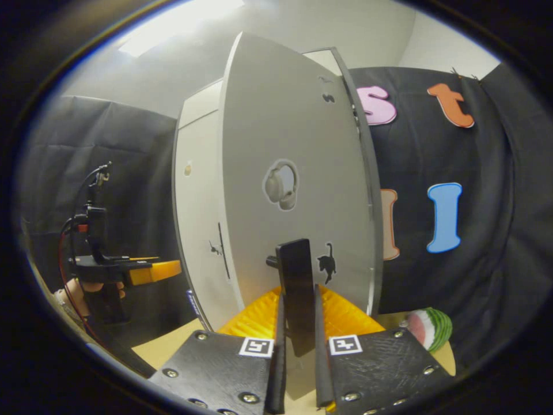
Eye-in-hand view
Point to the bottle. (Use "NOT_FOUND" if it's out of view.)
NOT_FOUND
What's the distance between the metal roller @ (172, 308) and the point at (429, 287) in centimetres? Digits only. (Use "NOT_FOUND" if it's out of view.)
NOT_FOUND
